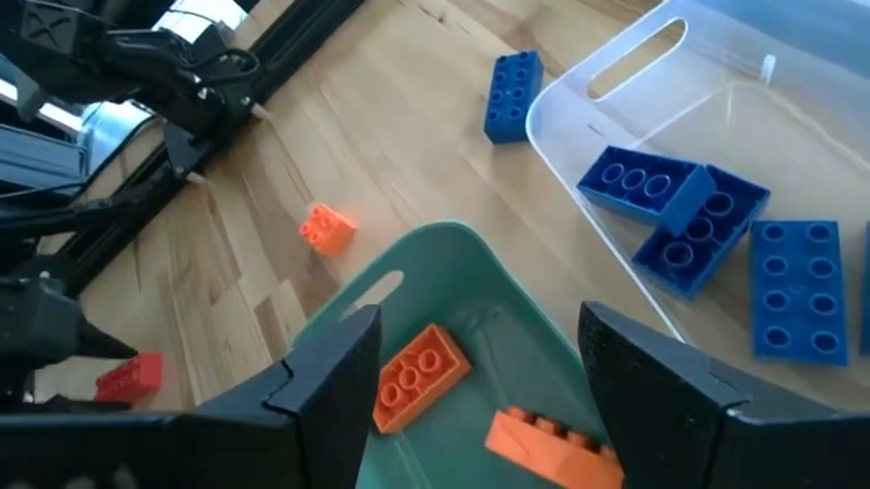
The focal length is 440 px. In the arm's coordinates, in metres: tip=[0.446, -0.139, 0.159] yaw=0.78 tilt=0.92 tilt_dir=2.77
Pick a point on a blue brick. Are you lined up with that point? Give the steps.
Blue brick: at (681, 258)
Where the gripper would land if lowered straight down: (604, 397)
Error right in the picture ≈ 0.051 m
Error up in the picture ≈ 0.062 m
Picture right, in the arm's axes = (cos(yaw), sin(yaw)) = (cos(0.78), sin(0.78)) = (0.711, 0.703)
Picture up, in the arm's axes = (-sin(yaw), cos(yaw)) = (-0.703, 0.711)
Move = error right · picture right + error up · picture up = 0.051 · (0.711, 0.703) + 0.062 · (-0.703, 0.711) = (-0.007, 0.080) m
New position = tip + move = (0.446, -0.139) + (-0.007, 0.080) = (0.439, -0.059) m
Length of the move = √((-0.007)² + 0.080²) = 0.080 m
Lined up (within 0.02 m)? 0.080 ≥ 0.02, so no
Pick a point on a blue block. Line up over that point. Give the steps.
Blue block: at (795, 264)
Where the gripper would land if lowered straight down: (604, 397)
Error right in the picture ≈ 0.096 m
Error up in the picture ≈ 0.050 m
Picture right, in the arm's axes = (cos(yaw), sin(yaw)) = (cos(0.78), sin(0.78)) = (0.711, 0.703)
Picture up, in the arm's axes = (-sin(yaw), cos(yaw)) = (-0.703, 0.711)
Move = error right · picture right + error up · picture up = 0.096 · (0.711, 0.703) + 0.050 · (-0.703, 0.711) = (0.033, 0.103) m
New position = tip + move = (0.446, -0.139) + (0.033, 0.103) = (0.479, -0.036) m
Length of the move = √(0.033² + 0.103²) = 0.108 m
Lined up before moving (within 0.02 m)? 0.108 ≥ 0.02, so no
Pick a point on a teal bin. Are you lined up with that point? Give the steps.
Teal bin: at (457, 291)
Where the gripper would land if lowered straight down: (604, 397)
Error right in the picture ≈ -0.074 m
Error up in the picture ≈ 0.065 m
Picture right, in the arm's axes = (cos(yaw), sin(yaw)) = (cos(0.78), sin(0.78)) = (0.711, 0.703)
Picture up, in the arm's axes = (-sin(yaw), cos(yaw)) = (-0.703, 0.711)
Move = error right · picture right + error up · picture up = -0.074 · (0.711, 0.703) + 0.065 · (-0.703, 0.711) = (-0.098, -0.006) m
New position = tip + move = (0.446, -0.139) + (-0.098, -0.006) = (0.348, -0.145) m
Length of the move = √((-0.098)² + (-0.006)²) = 0.098 m
Lined up (within 0.02 m)? 0.098 ≥ 0.02, so no
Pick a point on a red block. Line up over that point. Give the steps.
Red block: at (133, 379)
Where the gripper would land if lowered straight down: (604, 397)
Error right in the picture ≈ -0.397 m
Error up in the picture ≈ 0.033 m
Picture right, in the arm's axes = (cos(yaw), sin(yaw)) = (cos(0.78), sin(0.78)) = (0.711, 0.703)
Picture up, in the arm's axes = (-sin(yaw), cos(yaw)) = (-0.703, 0.711)
Move = error right · picture right + error up · picture up = -0.397 · (0.711, 0.703) + 0.033 · (-0.703, 0.711) = (-0.305, -0.256) m
New position = tip + move = (0.446, -0.139) + (-0.305, -0.256) = (0.141, -0.395) m
Length of the move = √((-0.305)² + (-0.256)²) = 0.398 m
Lined up before moving (within 0.02 m)? 0.398 ≥ 0.02, so no
